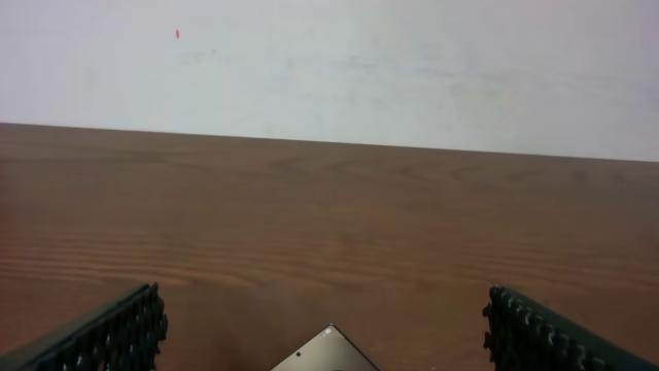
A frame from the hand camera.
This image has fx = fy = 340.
The gap from the gripper tips to the phone located at column 331, row 353 is around 18.6 cm.
